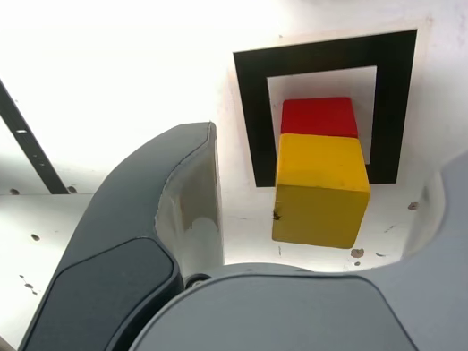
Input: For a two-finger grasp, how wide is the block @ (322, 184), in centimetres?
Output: 3.9 centimetres.
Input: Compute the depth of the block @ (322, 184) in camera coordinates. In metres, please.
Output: 0.154 metres.
